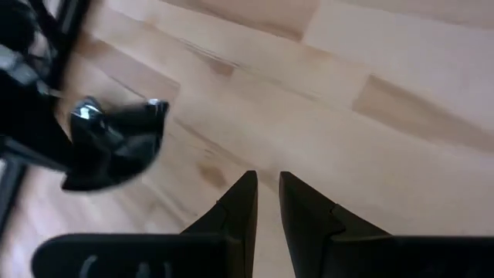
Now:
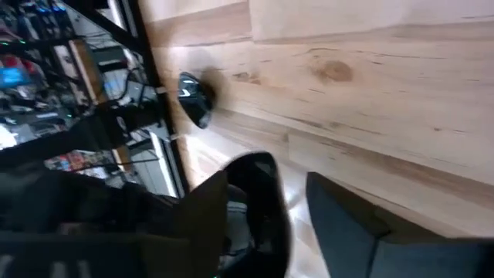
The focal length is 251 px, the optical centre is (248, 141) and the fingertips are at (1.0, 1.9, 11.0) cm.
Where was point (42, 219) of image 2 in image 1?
out of view
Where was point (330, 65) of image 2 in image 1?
[213, 169]
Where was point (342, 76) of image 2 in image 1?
[215, 181]
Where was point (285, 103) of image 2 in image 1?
[167, 176]
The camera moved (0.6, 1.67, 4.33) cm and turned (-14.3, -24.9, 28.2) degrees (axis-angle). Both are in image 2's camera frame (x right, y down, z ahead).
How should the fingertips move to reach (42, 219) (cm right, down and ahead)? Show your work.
Match in image 1: out of view, so can't triangulate
Depth by eye ≈ 12.7 cm
Right of the camera ≈ -10.6 cm
Down from the camera ≈ 4.0 cm
Offset = (right, down, depth) − fingertips = (-10.6, 4.0, 12.7) − (1.0, 1.9, 11.0) = (-11.6, 2.1, 1.7) cm
Between the fingers? no
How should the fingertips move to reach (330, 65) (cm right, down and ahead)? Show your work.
Match in image 1: (213, 169)
Lens distortion: small
Without the rotation = (213, 169) rotated by (14.3, 24.9, -28.2) degrees = (323, 94)
Parallax in y = 94 − 65 = 29 px
Pixels from centre = 94 − 141 = -47 px
Depth = (focal length × move down − pixels from centre × move ahead) ÷ parallax = (251 × 1.67 − (-47) × 4.33) ÷ 29 = (419.17 − (-203.51)) ÷ 29 = 622.68 ÷ 29 = 21.5 cm
Right of the camera = (x − centre x) × depth ÷ focal length = (330 − 248) × 21.5 ÷ 251 = 7.0 cm
Down from the camera = (y − centre y) × depth ÷ focal length = (65 − 141) × 21.5 ÷ 251 = -6.5 cm
Offset = (right, down, depth) − fingertips = (7.0, -6.5, 21.5) − (1.0, 1.9, 11.0) = (6.0, -8.4, 10.5) cm
Between the fingers? no
